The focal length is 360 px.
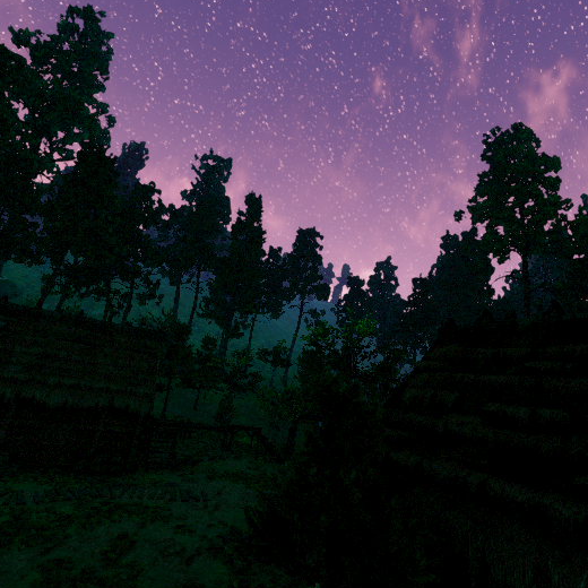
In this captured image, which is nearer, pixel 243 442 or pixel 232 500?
pixel 232 500

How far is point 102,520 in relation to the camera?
13.8 m

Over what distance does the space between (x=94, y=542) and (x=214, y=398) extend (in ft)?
127

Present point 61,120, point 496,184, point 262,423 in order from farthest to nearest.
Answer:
point 496,184, point 61,120, point 262,423

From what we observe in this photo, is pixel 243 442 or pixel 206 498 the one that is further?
pixel 243 442

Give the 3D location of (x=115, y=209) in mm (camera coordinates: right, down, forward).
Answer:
(-25452, -12270, 52062)

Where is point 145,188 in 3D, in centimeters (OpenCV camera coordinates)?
(-2385, -1721, 5798)

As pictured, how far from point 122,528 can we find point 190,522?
2.48 m

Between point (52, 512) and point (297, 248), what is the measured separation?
196ft

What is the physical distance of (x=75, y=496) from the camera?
15.8 m

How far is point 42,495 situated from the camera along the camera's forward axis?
15.5 metres

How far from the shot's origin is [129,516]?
47.6ft

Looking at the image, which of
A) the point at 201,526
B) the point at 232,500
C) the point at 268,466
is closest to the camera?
the point at 201,526

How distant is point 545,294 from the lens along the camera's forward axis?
71.5 meters

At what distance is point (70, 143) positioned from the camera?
57.9 metres

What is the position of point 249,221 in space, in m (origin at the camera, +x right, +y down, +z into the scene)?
(-7.87, -13.18, 63.83)

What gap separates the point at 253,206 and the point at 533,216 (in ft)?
150

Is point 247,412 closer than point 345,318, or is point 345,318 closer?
point 247,412

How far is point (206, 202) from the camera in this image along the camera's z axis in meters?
63.6

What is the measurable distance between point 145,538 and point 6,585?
3.75 metres

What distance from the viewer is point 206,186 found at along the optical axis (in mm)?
72845

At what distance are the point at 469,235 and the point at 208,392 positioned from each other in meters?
55.5

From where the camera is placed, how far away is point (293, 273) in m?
70.1
